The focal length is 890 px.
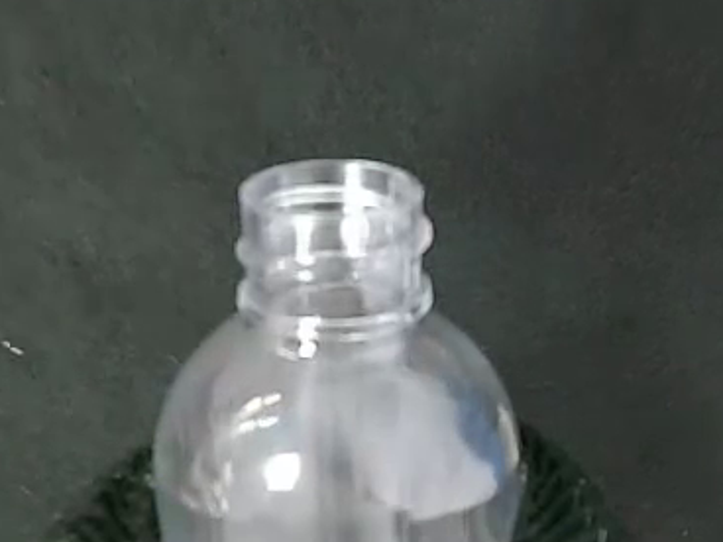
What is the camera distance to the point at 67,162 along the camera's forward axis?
0.568 feet

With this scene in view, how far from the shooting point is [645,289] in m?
0.18

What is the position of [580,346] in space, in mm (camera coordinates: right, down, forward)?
(45, 16, 184)

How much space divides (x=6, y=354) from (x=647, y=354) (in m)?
0.13

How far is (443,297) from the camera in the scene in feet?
0.59

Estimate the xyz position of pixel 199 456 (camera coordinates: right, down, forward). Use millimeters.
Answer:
(-20, 23, 108)

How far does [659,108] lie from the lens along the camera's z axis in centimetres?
16.9

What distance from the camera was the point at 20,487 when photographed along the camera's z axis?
194mm

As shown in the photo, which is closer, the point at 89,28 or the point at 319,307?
the point at 319,307

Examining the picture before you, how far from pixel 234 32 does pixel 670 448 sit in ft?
0.41

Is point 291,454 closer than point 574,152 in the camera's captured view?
Yes

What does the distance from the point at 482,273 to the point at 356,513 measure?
8.5cm

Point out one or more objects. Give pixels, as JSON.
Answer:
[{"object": "clear bottle", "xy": [336, 446]}]

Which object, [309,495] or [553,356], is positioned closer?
[309,495]

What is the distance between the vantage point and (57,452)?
0.628 feet

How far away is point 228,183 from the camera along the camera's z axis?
0.571ft

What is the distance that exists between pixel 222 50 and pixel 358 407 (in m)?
0.09

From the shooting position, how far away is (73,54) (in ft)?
0.55
